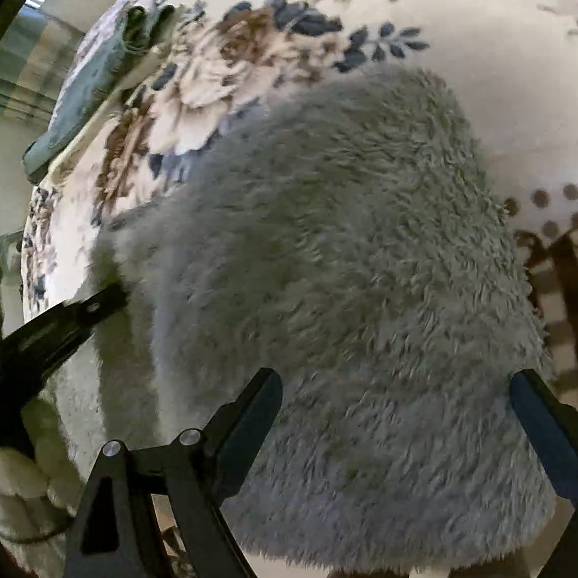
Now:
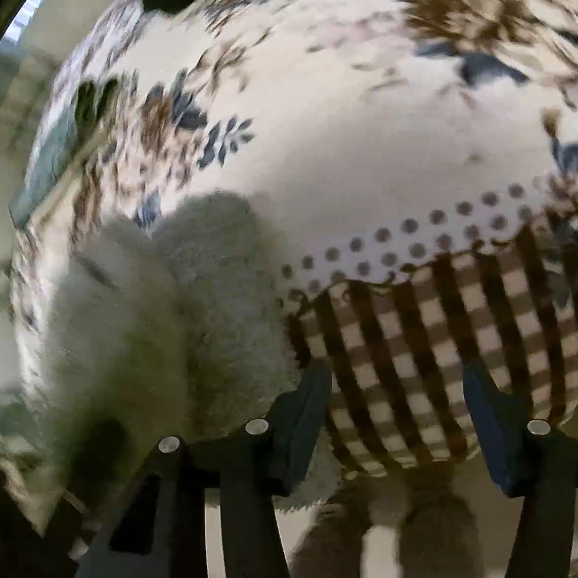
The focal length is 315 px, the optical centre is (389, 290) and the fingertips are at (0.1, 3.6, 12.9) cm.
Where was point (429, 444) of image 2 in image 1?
out of view
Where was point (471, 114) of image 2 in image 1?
out of view
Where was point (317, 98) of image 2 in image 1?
[506, 25]
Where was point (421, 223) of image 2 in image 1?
out of view
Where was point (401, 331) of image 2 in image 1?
out of view
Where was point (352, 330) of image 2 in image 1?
out of view
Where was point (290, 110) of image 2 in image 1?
[475, 28]
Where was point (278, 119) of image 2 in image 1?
[459, 35]
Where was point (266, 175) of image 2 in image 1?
[462, 89]
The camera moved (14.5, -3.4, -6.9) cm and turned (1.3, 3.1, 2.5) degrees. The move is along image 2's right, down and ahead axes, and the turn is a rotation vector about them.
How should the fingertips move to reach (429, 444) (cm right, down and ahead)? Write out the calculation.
Match in image 1: out of view, so can't triangulate
Depth by eye ~ 23.0 cm
Right of the camera ~ 3.2 cm
Down from the camera ~ 12.4 cm
From the fingertips = (right, down, depth) - fingertips = (3.2, 12.4, 23.0) - (0.1, 3.6, 12.9) = (3.1, 8.8, 10.1) cm
Is that point where the fingertips would close? no
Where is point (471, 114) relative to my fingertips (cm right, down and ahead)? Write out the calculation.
Match in image 1: out of view, so can't triangulate
Depth by eye ~ 22.3 cm
Right of the camera ~ 6.7 cm
Down from the camera ~ -14.5 cm
From the fingertips = (right, down, depth) - fingertips = (6.7, -14.5, 22.3) - (0.1, 3.6, 12.9) = (6.6, -18.1, 9.4) cm
Is that point where the fingertips would close? no
